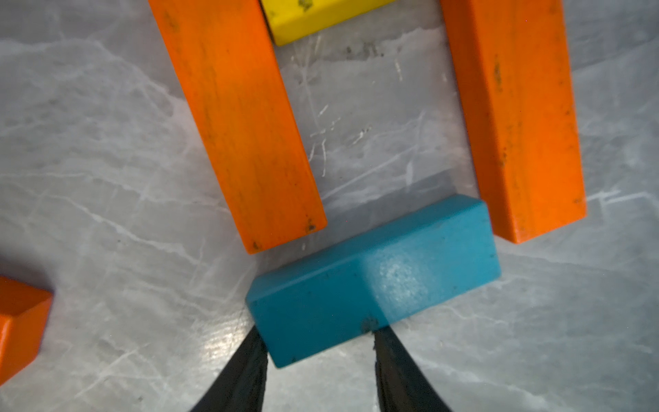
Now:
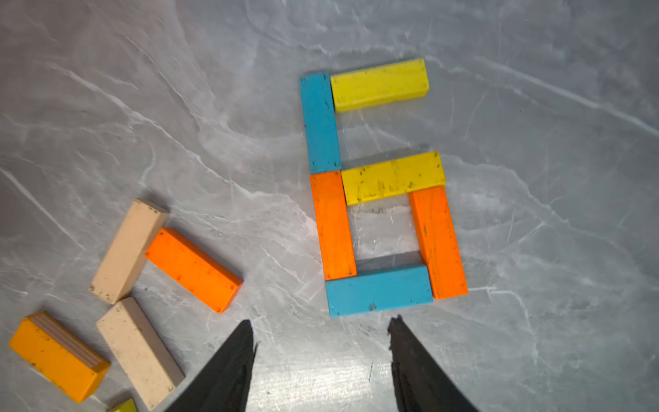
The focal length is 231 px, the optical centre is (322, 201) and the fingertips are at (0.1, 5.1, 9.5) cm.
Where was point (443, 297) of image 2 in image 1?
[533, 236]
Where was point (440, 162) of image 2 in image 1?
out of view
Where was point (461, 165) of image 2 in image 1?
out of view
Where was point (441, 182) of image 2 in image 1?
out of view
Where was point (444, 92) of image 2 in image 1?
out of view
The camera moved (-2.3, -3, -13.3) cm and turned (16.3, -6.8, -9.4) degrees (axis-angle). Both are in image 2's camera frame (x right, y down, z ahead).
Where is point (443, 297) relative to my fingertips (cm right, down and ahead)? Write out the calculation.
Same point in image 1: (533, 236)
Lens distortion: small
With the camera's turn undone = (533, 236) rotated by (-16.3, 6.8, 9.4) degrees = (605, 367)
Parallax in x = 605 - 443 = 162 px
Pixels from centre = 605 - 322 = 283 px
Depth = (focal length · move right - pixels from centre · move ahead) / parallax = (231 · (-2.3) - 283 · (-13.3)) / 162 = (-531.3 - (-3763.9)) / 162 = 3232.6 / 162 = 20.0 cm
Right of the camera ≈ 10.6 cm
Down from the camera ≈ 7.8 cm
Offset = (right, down, depth) - fingertips = (10.6, 7.8, 20.0) - (0.1, 5.1, 9.5) = (10.5, 2.7, 10.5) cm
Would the fingertips close on that exact spot? no
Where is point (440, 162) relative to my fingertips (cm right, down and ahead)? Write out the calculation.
Same point in image 1: out of view, so can't triangulate
Depth by eye ≈ 21.3 cm
Right of the camera ≈ 10.9 cm
Down from the camera ≈ -3.3 cm
Offset = (right, down, depth) - fingertips = (10.9, -3.3, 21.3) - (0.1, 5.1, 9.5) = (10.8, -8.4, 11.8) cm
Would the fingertips close on that exact spot? no
